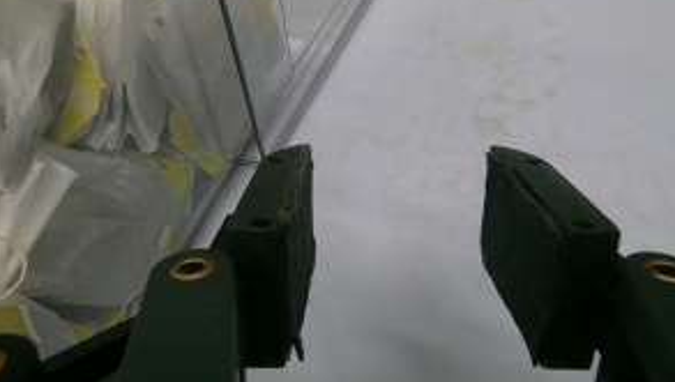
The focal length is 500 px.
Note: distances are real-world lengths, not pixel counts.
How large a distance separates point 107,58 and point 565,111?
0.149m

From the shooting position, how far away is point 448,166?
0.165m

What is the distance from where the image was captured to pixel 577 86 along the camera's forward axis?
0.606ft

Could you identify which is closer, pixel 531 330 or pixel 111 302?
pixel 531 330

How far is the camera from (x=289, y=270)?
0.249 feet

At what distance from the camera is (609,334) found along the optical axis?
0.070 metres

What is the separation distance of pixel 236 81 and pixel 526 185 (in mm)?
95

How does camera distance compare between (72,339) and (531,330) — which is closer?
(531,330)

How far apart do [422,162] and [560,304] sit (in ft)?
0.323

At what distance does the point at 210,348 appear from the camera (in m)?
0.057

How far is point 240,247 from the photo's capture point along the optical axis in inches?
2.91

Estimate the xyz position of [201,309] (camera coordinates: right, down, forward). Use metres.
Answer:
(-0.017, 0.015, 0.063)

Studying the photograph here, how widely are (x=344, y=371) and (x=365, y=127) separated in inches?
3.43

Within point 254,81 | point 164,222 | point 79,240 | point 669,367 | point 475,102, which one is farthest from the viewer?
point 475,102

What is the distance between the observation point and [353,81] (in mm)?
197

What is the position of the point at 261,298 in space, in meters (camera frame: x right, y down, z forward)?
(-0.011, 0.016, 0.075)

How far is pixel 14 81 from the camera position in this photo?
9.7 centimetres
